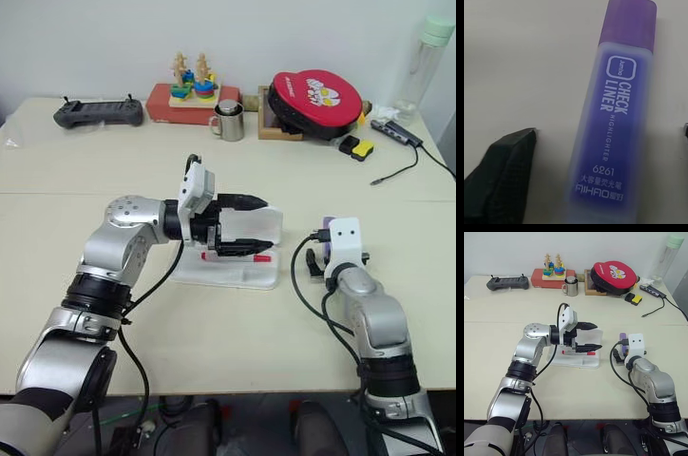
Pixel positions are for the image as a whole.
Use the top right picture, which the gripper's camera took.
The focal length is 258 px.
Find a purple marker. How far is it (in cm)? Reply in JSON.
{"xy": [614, 120], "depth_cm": 9.1}
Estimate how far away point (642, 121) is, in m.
0.094
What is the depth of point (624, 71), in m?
0.102
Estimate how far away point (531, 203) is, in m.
0.092
